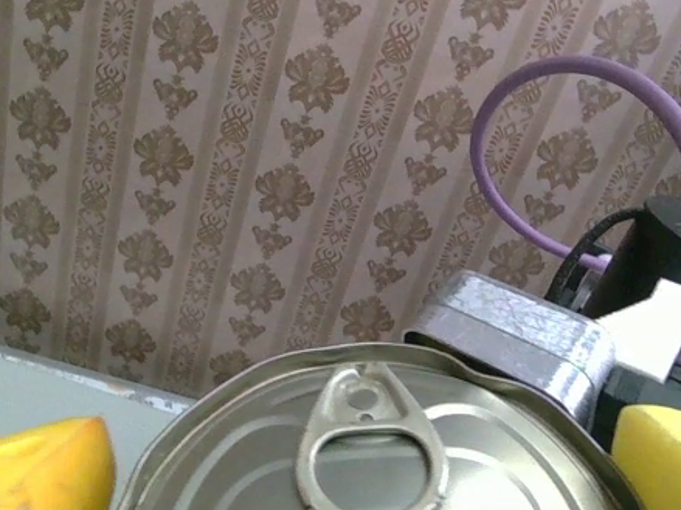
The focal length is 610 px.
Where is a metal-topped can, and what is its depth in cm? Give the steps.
Pixel: (351, 467)
Edges: (138, 468), (615, 468)
Size in pixels = 615 - 138 = 477 px
Real size ≈ 7.0 cm
Depth = focal length × real size / size in pixels = 610 × 7.0 / 477 = 9.0 cm
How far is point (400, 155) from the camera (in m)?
0.660
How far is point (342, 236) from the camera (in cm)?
70.7
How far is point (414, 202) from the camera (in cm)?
68.4
